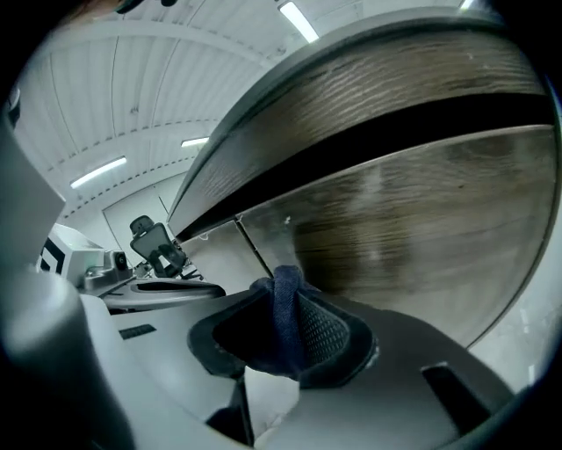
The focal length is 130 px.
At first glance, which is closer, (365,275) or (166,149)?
(365,275)

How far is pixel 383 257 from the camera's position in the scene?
0.100 m

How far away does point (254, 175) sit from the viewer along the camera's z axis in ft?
0.386

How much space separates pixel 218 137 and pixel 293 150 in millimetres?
83

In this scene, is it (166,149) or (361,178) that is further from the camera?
(166,149)

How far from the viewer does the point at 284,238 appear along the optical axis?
14.5 cm

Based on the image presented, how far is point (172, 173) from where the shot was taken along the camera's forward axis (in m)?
3.341

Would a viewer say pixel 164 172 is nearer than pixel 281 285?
No

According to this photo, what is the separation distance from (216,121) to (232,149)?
3986 mm

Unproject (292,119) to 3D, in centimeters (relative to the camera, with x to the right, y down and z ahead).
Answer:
(0.8, -7.5, 7.9)

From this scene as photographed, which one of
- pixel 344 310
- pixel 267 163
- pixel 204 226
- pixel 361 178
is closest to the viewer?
pixel 344 310

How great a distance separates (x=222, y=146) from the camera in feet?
0.386

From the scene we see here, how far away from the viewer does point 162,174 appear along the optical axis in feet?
10.211

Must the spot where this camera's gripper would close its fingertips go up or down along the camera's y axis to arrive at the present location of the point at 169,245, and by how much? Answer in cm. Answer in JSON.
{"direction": "down", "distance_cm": 20.7}

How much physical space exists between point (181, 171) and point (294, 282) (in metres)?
5.081

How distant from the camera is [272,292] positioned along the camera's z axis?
9.9 cm

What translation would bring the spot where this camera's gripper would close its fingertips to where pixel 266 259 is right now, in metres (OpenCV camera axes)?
(-0.015, -0.005, 0.076)

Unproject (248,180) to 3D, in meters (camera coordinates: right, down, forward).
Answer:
(-0.033, -0.044, 0.124)

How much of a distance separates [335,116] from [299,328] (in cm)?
15.3

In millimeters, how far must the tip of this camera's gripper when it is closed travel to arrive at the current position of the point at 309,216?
69

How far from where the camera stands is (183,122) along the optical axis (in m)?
2.062

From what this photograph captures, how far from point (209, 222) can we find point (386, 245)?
0.259 metres

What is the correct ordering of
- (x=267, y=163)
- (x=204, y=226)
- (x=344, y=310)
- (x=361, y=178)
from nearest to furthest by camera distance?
(x=344, y=310), (x=361, y=178), (x=267, y=163), (x=204, y=226)

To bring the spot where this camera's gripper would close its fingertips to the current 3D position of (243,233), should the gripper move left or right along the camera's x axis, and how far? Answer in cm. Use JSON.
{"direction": "left", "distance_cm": 4.5}

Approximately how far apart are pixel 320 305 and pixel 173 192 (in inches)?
192.85

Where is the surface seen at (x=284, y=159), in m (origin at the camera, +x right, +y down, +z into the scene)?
(0.002, -0.051, 0.098)

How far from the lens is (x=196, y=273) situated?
183.5 cm
